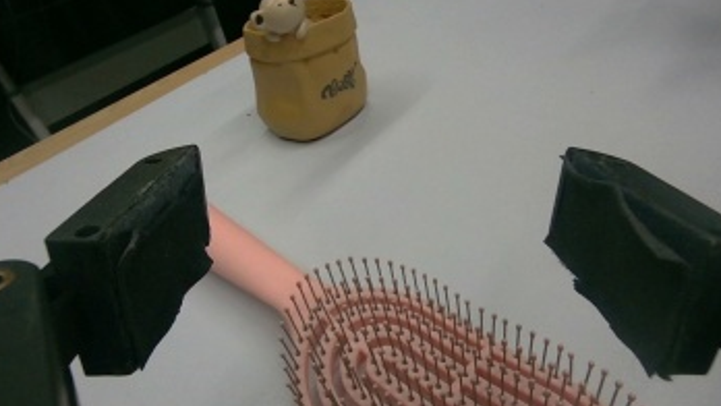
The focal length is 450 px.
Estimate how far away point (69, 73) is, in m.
1.492
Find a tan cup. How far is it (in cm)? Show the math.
Location: (309, 71)
Edges: (256, 79), (359, 59)
Size in pixels = √((359 - 256)² + (79 - 59)²) = 105 px
Physical size ≈ 7.3 cm
Distance from the camera = focal length · physical size / size in pixels = 450 · 7.3 / 105 = 31.3 cm
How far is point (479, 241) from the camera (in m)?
0.222
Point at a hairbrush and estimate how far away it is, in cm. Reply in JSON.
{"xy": [409, 367], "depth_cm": 16.3}
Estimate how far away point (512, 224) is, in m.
0.226
